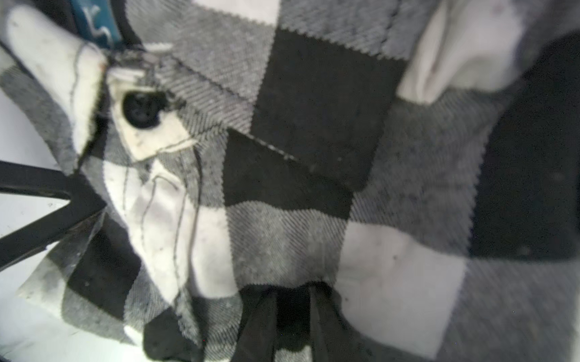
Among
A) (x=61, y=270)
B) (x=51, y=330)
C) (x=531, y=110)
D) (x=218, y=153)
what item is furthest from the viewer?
(x=51, y=330)

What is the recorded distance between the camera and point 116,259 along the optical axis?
4.12 inches

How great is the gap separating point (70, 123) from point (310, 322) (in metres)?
0.109

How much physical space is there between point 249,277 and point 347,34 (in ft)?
0.252

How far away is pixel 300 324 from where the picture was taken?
8.8cm

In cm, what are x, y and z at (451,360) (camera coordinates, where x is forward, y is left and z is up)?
(6.8, -4.7, -4.8)

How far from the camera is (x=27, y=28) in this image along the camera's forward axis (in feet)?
0.205

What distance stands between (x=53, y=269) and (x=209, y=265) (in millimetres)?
92

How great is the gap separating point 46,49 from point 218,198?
0.063 m

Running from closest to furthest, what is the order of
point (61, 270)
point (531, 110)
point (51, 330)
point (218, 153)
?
point (531, 110)
point (218, 153)
point (61, 270)
point (51, 330)

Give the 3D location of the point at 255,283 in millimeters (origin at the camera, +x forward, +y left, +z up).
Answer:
(85, 13, -35)

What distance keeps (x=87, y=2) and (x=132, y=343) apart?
13.1 centimetres

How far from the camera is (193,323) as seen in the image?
0.298ft

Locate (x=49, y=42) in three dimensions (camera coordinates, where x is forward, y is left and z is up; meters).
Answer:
(0.064, 0.069, 0.037)

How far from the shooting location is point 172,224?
7.9 centimetres

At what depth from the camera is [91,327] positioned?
11.3 centimetres

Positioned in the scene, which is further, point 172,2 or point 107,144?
point 107,144

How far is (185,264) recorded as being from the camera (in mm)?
82

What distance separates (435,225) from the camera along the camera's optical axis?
0.193 ft

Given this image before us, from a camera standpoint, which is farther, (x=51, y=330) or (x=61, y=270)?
(x=51, y=330)

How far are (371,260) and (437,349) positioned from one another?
1.22 inches

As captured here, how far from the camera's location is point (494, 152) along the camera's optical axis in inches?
2.03

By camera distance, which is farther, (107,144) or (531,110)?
(107,144)
